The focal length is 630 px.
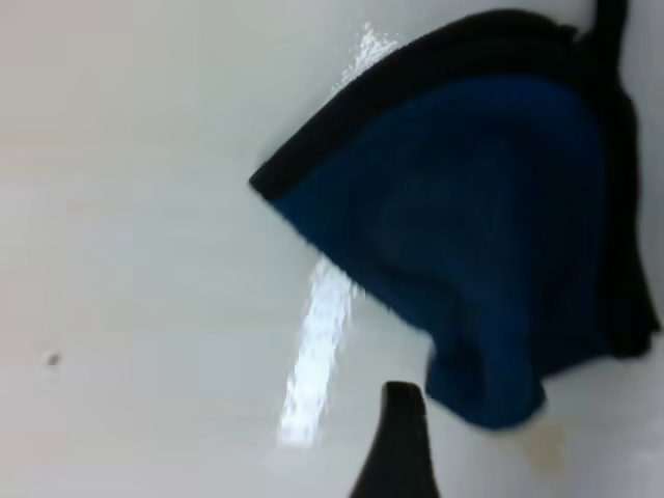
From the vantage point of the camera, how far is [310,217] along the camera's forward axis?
0.693ft

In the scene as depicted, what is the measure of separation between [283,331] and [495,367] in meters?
0.076

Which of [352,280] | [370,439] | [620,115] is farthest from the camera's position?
[370,439]

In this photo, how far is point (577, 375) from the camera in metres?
0.228

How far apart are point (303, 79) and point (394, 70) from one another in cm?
2.8

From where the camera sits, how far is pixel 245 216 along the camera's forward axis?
21.5 cm

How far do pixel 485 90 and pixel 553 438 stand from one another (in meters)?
0.133

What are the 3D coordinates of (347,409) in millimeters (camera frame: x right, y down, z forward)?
(8, 59, 242)

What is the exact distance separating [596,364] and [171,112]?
0.556 ft

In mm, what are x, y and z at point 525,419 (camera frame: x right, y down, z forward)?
(72, 60, 230)

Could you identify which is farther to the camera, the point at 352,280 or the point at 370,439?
the point at 370,439

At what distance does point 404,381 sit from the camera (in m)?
0.235

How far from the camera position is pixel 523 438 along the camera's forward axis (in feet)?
0.787

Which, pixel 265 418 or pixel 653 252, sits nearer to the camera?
pixel 653 252

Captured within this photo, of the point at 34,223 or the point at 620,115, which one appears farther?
the point at 34,223

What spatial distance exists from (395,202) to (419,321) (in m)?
0.044

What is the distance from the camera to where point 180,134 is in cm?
20.6

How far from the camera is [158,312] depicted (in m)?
0.233

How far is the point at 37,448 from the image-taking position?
26.2cm

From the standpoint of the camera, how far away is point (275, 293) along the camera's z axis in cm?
22.6

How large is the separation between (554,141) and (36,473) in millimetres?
240

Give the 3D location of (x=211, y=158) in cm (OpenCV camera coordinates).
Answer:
(-3.8, -3.2, 20.8)

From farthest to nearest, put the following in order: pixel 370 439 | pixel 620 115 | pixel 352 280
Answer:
pixel 370 439, pixel 352 280, pixel 620 115
